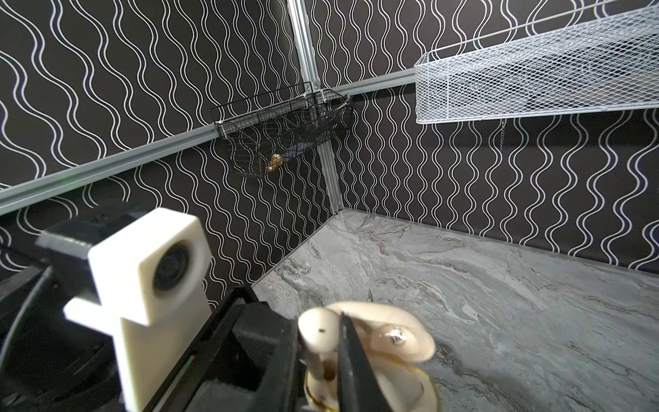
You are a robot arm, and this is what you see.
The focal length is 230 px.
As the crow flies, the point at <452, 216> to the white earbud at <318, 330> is 69.2 centimeters.
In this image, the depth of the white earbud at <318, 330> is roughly 8.2 centimeters.
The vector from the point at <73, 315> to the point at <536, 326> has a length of 57.4 centimeters.
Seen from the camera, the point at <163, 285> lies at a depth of 8.7 centimeters.
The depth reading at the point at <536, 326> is 38.7 centimeters.
